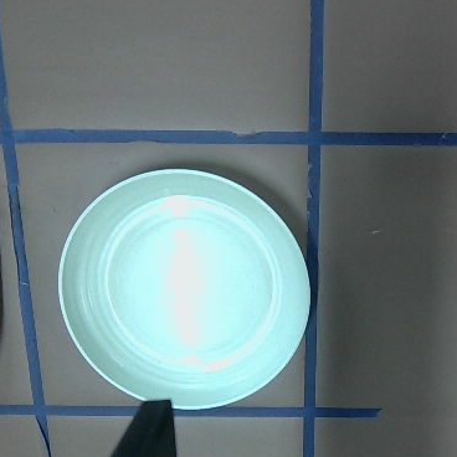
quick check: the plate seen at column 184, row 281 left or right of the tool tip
Left.
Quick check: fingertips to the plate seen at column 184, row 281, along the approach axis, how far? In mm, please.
311 mm.
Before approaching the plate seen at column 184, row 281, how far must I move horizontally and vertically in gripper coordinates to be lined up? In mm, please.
Left: 117 mm, down: 34 mm.
